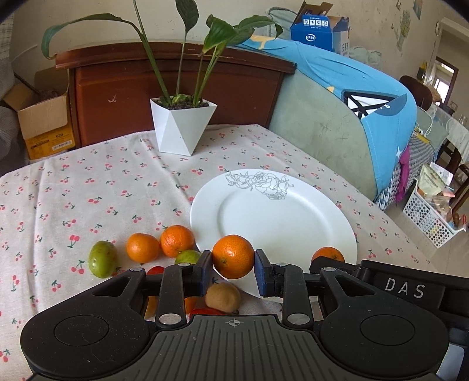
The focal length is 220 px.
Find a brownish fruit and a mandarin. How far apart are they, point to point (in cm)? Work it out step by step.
Brownish fruit: pixel (223, 297), depth ≈ 15.8 cm
Mandarin: pixel (233, 256), depth ≈ 13.8 cm
Gap in the image plane ≈ 3.9 cm
Depth gap = 15.8 - 13.8 = 2.0 cm
Distance = √(gap in the image plane² + depth gap²) = √(3.9² + 2.0²) = 4.4 cm
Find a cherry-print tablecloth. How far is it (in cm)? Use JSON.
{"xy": [88, 188], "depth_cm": 24.1}
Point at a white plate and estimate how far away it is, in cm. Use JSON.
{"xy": [293, 188], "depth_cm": 30.8}
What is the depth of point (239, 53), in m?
0.34
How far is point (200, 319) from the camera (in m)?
0.06
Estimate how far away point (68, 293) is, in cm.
13.8
